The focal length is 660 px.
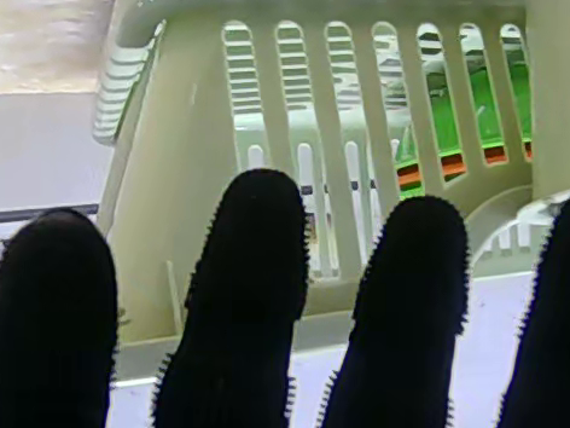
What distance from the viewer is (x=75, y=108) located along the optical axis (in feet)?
1.916

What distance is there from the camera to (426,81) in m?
0.279

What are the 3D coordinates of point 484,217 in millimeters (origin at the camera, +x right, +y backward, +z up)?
(76, -248, -1)

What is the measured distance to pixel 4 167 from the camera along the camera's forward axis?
56.0 cm

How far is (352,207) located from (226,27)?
0.084m

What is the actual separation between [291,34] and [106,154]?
362 millimetres

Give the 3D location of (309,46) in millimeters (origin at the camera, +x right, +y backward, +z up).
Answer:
(10, -261, 65)

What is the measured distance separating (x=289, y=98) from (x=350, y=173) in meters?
0.037

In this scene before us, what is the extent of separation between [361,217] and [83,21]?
9.89 inches

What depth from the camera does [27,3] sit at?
0.385 m

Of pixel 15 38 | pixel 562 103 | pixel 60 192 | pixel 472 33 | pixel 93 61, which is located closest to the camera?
pixel 562 103

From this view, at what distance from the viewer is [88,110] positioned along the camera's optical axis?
1.924ft

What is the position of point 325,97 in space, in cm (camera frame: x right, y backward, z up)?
(1.6, -25.9, 4.5)

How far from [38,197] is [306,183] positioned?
14.98 inches

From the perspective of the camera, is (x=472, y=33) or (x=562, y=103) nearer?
(x=562, y=103)

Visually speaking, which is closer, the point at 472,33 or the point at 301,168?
the point at 301,168

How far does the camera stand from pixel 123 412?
562 millimetres

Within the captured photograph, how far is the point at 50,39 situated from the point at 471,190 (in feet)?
1.018

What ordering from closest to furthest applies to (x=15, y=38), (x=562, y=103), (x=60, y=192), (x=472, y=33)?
(x=562, y=103) → (x=472, y=33) → (x=15, y=38) → (x=60, y=192)

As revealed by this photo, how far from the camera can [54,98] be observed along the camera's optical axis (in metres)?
0.577

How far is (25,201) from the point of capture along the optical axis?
0.564 meters

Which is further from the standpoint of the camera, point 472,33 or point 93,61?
point 93,61

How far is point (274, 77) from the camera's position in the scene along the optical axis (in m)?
0.255
